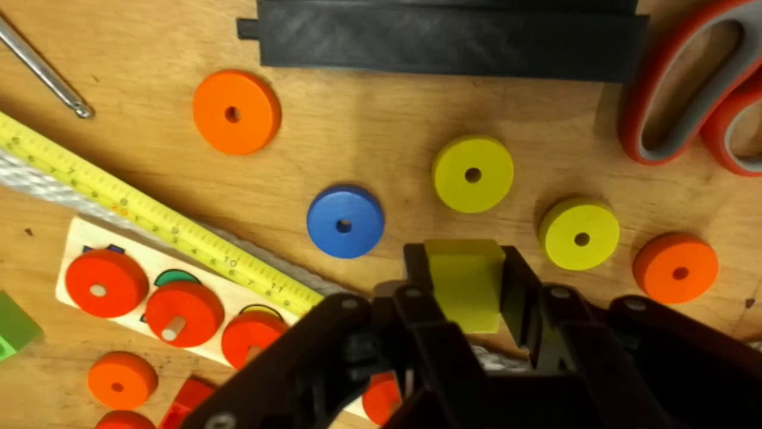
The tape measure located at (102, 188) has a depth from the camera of 20 cm.
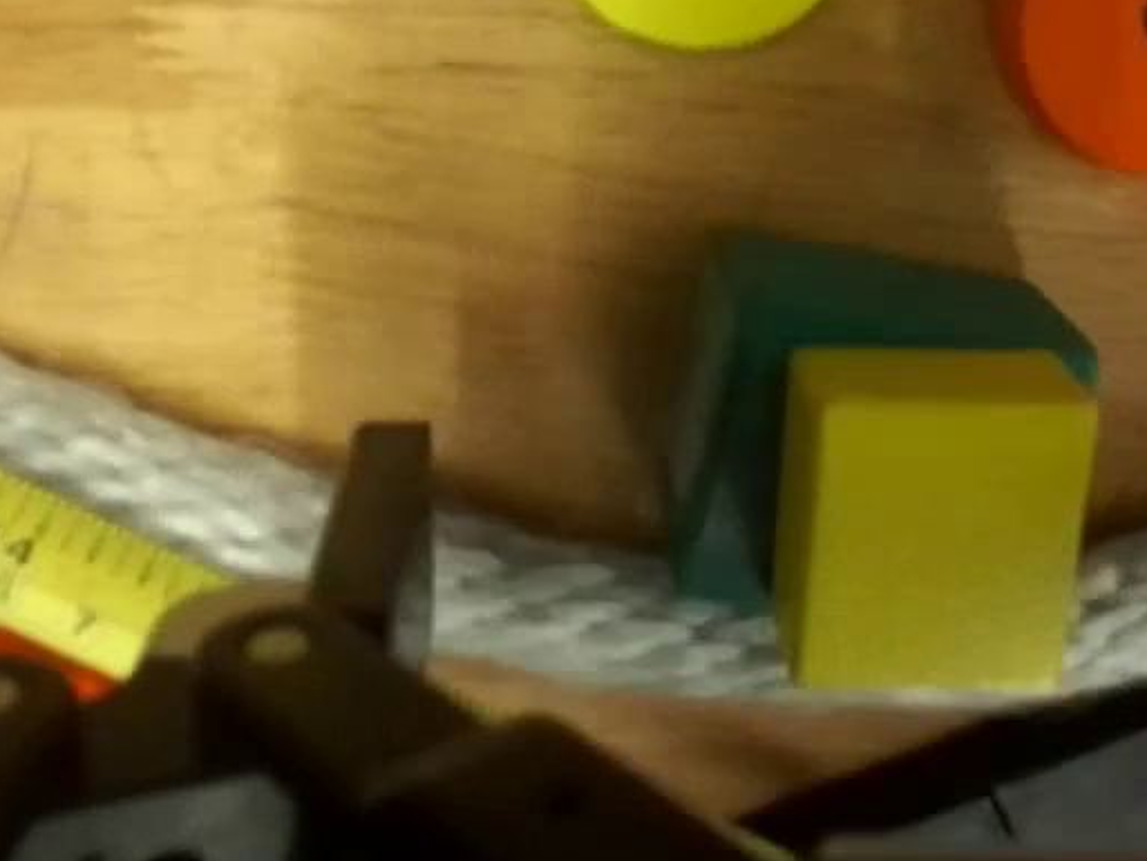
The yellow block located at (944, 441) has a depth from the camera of 16 cm.
